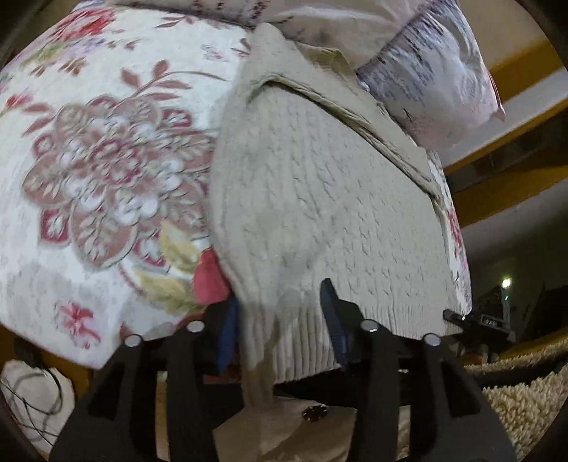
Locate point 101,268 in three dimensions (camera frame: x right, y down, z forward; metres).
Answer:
(-0.094, 0.018, 0.081)

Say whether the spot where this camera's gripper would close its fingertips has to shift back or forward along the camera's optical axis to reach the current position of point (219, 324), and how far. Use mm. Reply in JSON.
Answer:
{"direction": "back", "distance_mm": 51}

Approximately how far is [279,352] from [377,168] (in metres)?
0.257

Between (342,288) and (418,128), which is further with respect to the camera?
(418,128)

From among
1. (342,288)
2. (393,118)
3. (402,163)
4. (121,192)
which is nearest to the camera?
(121,192)

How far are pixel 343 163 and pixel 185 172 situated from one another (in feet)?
0.538

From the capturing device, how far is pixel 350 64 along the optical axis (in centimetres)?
29.6

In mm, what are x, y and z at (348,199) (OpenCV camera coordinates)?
(63, -32, 205)

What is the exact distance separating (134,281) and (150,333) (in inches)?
1.10

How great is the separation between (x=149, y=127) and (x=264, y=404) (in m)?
0.193

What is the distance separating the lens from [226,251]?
121 mm

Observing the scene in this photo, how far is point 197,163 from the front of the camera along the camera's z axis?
132 mm

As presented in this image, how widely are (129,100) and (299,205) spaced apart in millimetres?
161

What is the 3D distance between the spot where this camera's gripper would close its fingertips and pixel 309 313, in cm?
2.7

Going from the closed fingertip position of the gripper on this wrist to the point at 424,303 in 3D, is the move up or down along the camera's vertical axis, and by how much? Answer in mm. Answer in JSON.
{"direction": "down", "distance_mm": 63}

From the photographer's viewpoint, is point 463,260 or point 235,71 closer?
point 235,71

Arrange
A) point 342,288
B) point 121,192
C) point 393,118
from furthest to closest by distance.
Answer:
point 393,118
point 342,288
point 121,192

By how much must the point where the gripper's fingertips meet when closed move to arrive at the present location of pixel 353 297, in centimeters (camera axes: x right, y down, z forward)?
(5.7, 1.8, 3.8)

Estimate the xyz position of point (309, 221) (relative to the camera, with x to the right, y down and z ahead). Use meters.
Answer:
(0.019, -0.008, 0.167)

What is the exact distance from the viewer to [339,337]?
7.9cm

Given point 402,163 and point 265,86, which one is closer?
point 265,86

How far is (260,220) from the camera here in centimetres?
14.4

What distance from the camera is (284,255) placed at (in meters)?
0.144

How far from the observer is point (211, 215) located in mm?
124

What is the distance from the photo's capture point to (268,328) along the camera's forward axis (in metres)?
0.118

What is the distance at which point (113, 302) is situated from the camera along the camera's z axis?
0.263ft

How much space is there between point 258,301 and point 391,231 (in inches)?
7.53
